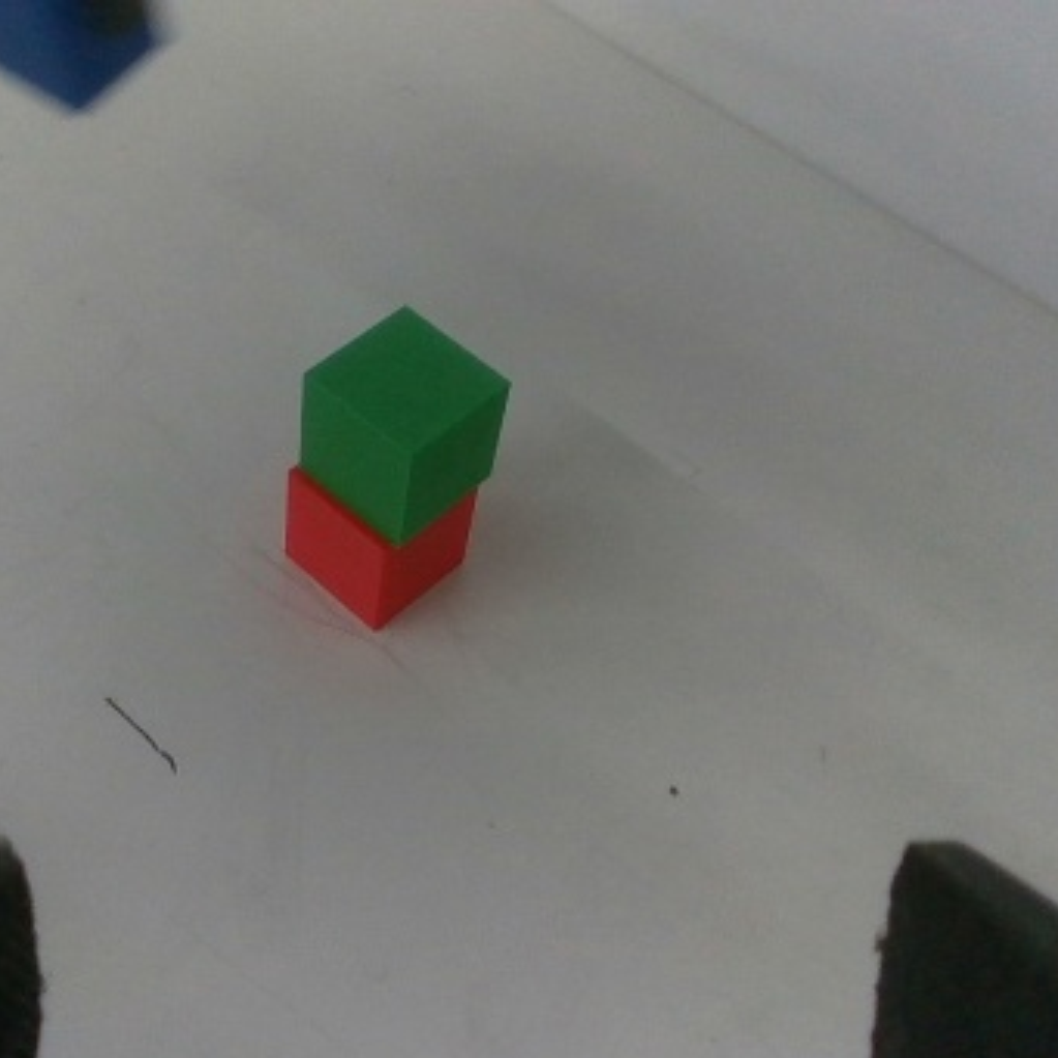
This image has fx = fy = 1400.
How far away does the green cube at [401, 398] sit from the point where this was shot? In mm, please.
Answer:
454
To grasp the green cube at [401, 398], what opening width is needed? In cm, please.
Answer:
6.8
